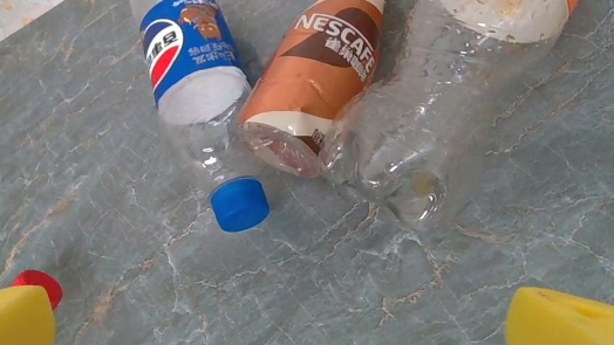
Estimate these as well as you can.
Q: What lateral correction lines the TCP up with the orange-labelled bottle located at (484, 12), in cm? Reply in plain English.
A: Should be 9.2 cm to the right.
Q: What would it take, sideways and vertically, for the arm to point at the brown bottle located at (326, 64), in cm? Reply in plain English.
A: Roughly 2.5 cm to the right and 0.2 cm up.
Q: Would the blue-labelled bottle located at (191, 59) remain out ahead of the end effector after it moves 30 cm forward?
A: No.
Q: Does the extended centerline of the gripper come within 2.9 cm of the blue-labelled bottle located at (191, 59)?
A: No.
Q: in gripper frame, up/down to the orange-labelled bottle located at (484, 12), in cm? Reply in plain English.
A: Just 3.4 cm up.
